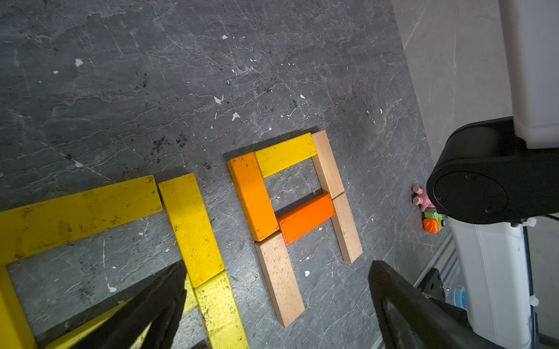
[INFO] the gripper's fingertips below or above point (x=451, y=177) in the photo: Below.
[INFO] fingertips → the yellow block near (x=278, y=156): 15 centimeters.
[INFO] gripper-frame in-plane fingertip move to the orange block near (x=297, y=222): Right by 2 centimeters / down by 7 centimeters.
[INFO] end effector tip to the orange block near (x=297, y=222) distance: 14 centimeters.
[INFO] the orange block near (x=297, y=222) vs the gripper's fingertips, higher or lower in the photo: Higher.
